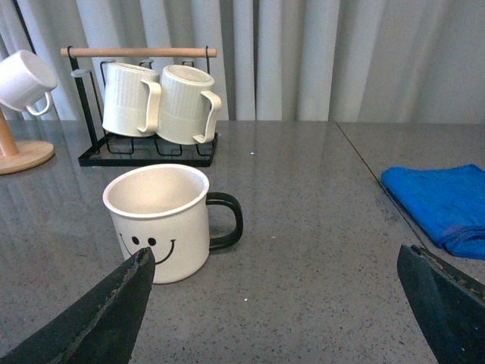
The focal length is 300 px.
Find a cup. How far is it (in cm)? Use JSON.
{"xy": [161, 221], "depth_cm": 24.6}
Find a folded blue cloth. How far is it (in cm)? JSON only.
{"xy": [443, 201], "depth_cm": 37.9}
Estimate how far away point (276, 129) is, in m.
0.670
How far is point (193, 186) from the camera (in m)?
0.313
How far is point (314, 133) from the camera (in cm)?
64.6
